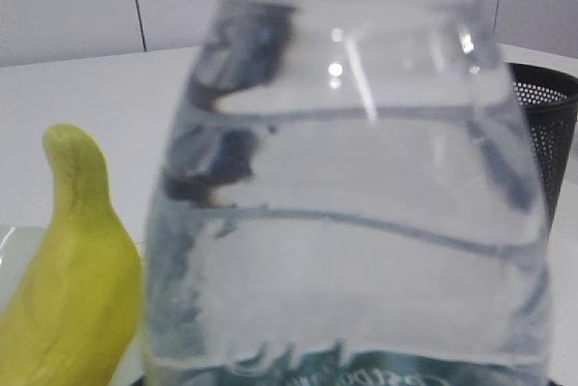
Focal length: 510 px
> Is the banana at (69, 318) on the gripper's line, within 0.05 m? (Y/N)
N
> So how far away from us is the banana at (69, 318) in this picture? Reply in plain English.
Maybe 0.154 m.
